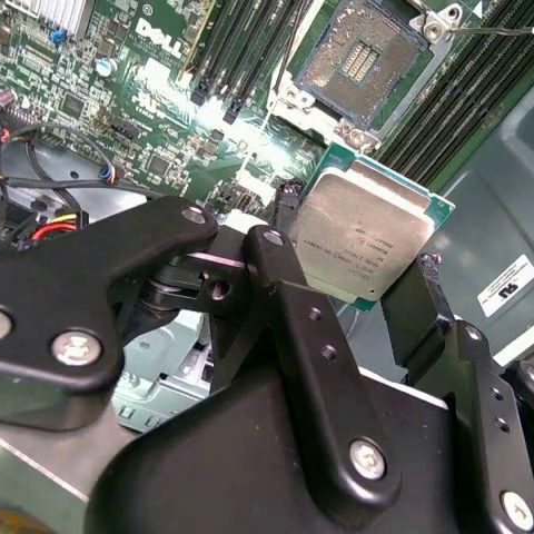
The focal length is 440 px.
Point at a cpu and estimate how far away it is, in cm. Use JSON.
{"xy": [371, 239], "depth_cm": 14.6}
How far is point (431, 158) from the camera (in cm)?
27.6
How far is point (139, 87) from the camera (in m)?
0.26
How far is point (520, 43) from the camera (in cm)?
23.8
